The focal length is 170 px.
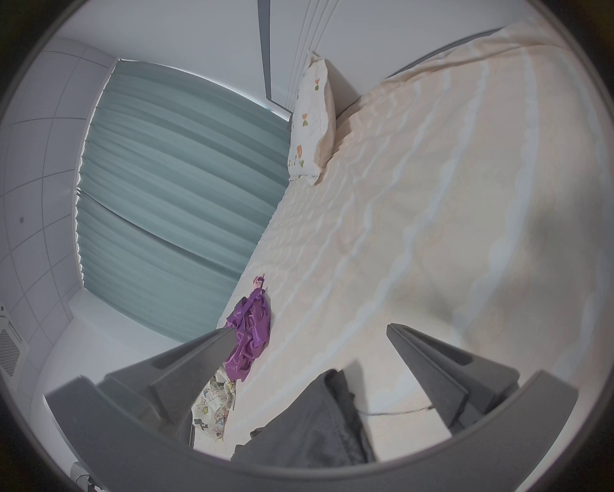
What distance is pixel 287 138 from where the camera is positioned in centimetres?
131.3

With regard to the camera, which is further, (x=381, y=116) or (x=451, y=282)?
(x=381, y=116)

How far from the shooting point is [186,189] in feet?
4.191

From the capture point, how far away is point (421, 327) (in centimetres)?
10.1

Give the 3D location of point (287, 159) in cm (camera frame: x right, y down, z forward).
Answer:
(-17.7, -79.0, 139.5)

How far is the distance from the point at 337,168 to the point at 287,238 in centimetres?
26.3

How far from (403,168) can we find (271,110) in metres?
1.466

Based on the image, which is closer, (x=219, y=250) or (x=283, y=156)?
(x=283, y=156)

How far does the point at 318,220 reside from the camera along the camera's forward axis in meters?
0.365

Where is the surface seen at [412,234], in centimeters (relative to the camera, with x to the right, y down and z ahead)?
(10.2, -1.1, 14.3)

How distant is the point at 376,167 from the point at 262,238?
0.951m

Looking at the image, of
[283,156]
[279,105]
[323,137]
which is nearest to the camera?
[323,137]

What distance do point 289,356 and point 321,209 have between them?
30.4 cm

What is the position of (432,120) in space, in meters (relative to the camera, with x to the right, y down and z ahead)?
(0.176, -0.174, 0.159)

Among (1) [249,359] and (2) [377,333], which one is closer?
(2) [377,333]

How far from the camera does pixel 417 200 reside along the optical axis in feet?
0.494

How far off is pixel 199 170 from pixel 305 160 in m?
1.250

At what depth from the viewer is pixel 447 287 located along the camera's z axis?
0.096 m

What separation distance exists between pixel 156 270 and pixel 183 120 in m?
1.607

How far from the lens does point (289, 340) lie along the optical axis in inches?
9.99

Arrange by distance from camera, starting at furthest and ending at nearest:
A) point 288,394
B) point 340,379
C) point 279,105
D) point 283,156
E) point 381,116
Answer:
point 283,156, point 279,105, point 381,116, point 288,394, point 340,379

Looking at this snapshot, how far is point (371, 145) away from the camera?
0.289m

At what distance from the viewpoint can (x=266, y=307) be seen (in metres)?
0.395
